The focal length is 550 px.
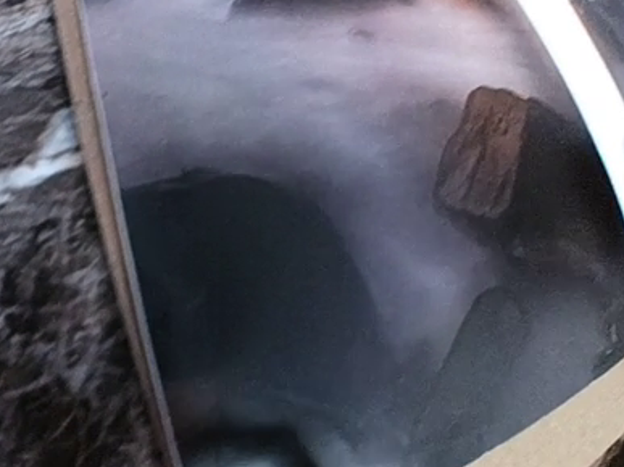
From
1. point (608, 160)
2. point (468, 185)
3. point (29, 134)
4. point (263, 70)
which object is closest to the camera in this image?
point (29, 134)

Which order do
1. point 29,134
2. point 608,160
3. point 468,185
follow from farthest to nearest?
point 608,160, point 468,185, point 29,134

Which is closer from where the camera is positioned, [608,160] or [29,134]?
[29,134]

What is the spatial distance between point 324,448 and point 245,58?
93 millimetres

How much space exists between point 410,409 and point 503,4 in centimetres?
15.1

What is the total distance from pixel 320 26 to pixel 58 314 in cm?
9.8

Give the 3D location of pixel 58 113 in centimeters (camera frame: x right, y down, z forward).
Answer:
(-5.4, -2.6, 10.8)

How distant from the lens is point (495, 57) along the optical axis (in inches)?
7.06

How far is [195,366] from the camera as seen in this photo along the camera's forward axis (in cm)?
10.7

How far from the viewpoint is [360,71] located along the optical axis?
0.478ft

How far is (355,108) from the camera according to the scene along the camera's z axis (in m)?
0.142

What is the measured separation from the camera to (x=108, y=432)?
0.329 feet

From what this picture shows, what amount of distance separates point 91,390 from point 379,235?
0.252 feet

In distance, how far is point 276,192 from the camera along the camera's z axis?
12.5 cm

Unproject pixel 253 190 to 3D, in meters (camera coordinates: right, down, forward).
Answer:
(-0.013, -0.009, 0.122)

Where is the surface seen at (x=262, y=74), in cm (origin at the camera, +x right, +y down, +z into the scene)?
(-1.2, -3.8, 12.9)

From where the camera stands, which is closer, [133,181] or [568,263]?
[133,181]

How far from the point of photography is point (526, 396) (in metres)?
0.154

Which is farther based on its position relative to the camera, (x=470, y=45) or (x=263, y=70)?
(x=470, y=45)

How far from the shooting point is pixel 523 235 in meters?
0.166

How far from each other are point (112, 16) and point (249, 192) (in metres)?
0.051

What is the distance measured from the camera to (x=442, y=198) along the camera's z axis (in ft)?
0.495

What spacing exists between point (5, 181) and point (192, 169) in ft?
0.130
